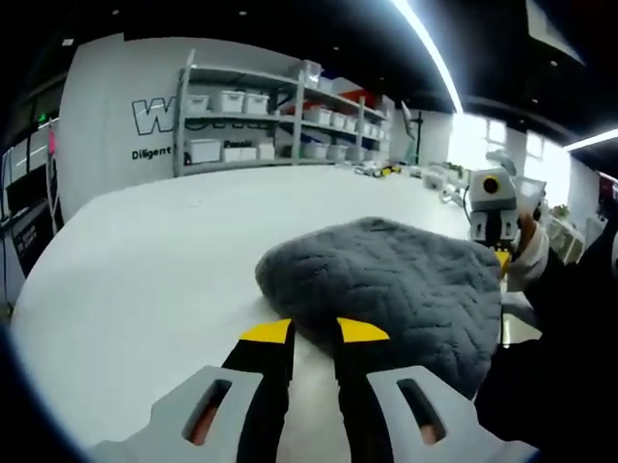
> Report the point-to-point distance between the folded grey towel @ (386, 289) and the spot at (446, 200).
They're about 78.0 centimeters apart.
> I'd like the distance from the camera to the folded grey towel @ (386, 289).
Around 11.9 centimeters.
> how far away is the white table @ (145, 251) from the camera in this shot
23.6 centimeters from the camera.
> I'm trying to tell which is farther from the camera, the spot at (230, 212) or the spot at (353, 196).
the spot at (353, 196)
> Q: distance between the spot at (230, 212) and the white table @ (145, 251)?
It comes to 20.9 centimeters.
